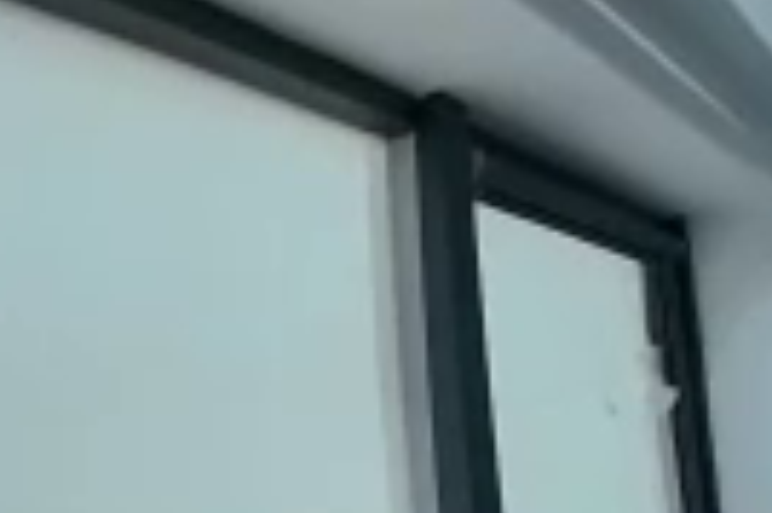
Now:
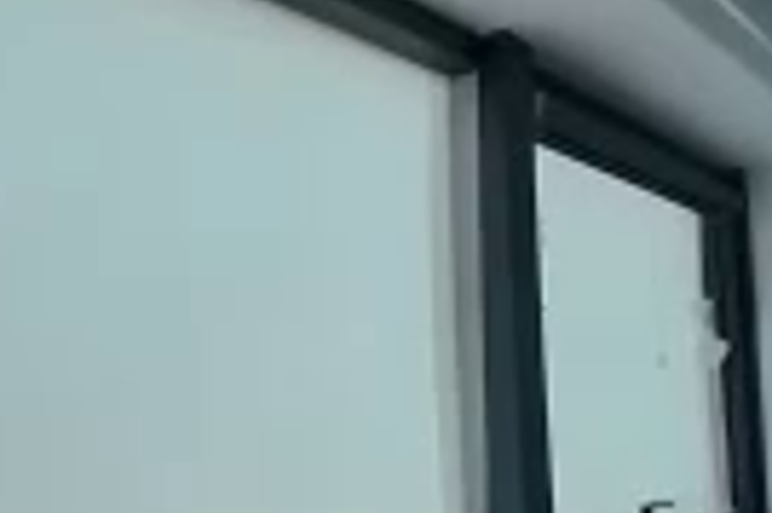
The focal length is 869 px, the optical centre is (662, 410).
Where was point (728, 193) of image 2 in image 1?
[670, 240]
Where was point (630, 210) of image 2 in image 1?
[573, 262]
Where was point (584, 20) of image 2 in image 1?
[520, 78]
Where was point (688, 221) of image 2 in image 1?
[631, 270]
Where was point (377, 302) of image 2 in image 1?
[324, 368]
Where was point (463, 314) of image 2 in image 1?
[411, 375]
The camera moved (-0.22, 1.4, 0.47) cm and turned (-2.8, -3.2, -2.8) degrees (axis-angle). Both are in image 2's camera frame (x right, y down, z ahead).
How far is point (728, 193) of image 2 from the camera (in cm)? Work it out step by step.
Same point in image 1: (670, 240)
Lens distortion: small
With the camera's turn undone = (670, 240) rotated by (2.8, 3.2, 2.8) degrees = (728, 197)
Shift in y = 197 − 193 = 4 px, too small to triangulate
Depth ≈ 205.5 cm
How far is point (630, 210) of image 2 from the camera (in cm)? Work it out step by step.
Same point in image 1: (573, 262)
Lens distortion: small
With the camera's turn undone = (573, 262) rotated by (2.8, 3.2, 2.8) degrees = (630, 216)
Shift in y = 216 − 210 = 6 px, too small to triangulate
Depth ≈ 177.7 cm
